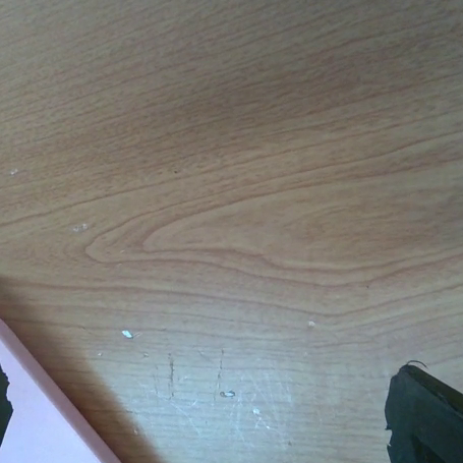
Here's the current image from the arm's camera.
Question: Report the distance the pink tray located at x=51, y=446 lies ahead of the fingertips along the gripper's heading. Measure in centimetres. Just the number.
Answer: 5.5

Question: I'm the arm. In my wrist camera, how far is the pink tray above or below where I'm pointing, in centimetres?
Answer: 9.8 down

